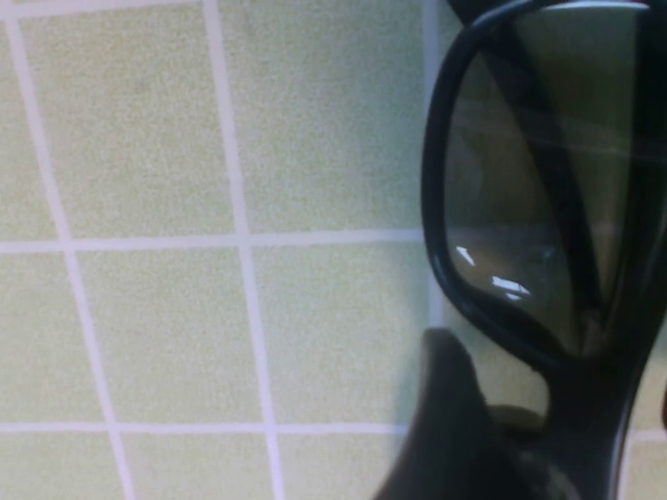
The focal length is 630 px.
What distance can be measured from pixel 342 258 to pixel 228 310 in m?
0.03

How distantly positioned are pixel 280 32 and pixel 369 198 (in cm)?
3.8

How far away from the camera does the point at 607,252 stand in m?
0.12

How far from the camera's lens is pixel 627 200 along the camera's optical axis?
12.2cm

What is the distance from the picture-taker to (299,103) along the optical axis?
13.1 cm

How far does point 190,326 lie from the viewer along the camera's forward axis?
0.15 meters

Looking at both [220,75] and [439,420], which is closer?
[439,420]

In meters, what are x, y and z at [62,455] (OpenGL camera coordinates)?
(-0.072, -0.051, -0.170)

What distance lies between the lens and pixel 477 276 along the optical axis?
0.446 feet

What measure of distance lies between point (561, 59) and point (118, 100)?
0.289 feet

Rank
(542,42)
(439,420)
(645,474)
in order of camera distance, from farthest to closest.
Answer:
1. (645,474)
2. (542,42)
3. (439,420)

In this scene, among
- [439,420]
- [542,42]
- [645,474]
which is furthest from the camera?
[645,474]

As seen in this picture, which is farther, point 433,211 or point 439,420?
point 433,211

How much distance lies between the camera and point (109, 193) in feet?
0.46

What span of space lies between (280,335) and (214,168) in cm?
4.3

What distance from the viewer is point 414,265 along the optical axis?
14.3 cm

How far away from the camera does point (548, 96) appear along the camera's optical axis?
0.390ft

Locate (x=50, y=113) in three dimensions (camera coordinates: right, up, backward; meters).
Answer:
(-0.060, 0.032, -0.135)

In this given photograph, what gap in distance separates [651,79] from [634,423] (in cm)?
8.2

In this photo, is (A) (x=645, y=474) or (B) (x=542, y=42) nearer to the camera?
(B) (x=542, y=42)

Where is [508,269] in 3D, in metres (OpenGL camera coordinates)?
(0.037, -0.001, -0.133)

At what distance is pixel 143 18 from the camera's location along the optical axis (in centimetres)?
12.7

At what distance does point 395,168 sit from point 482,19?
3.3 cm
